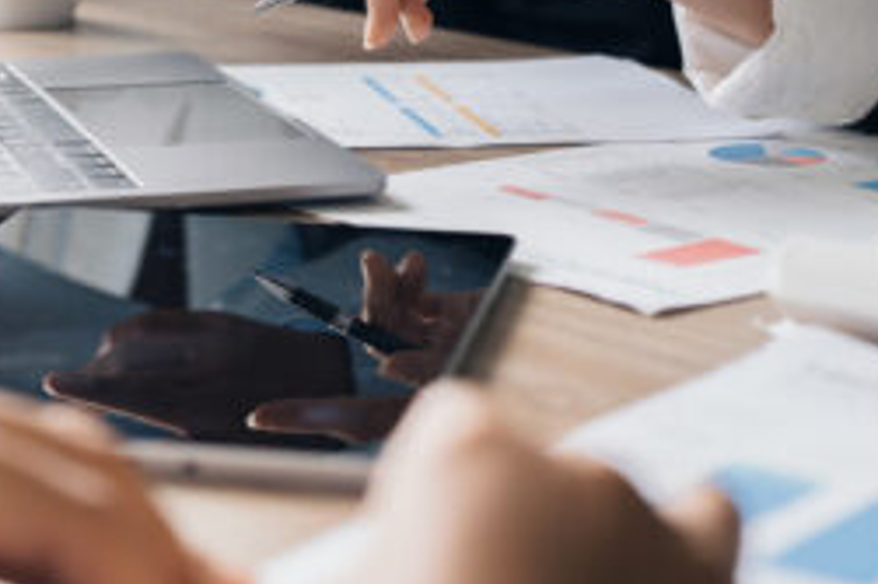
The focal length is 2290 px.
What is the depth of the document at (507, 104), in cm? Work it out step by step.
Endpoints: (228, 67), (784, 128)
Physical size ≈ 26.8 cm
Size in pixels = √((784 − 228)² + (128 − 67)²) = 559 px
Distance from the camera = focal length × physical size ÷ size in pixels = 2290 × 26.8 ÷ 559 = 109.8 cm
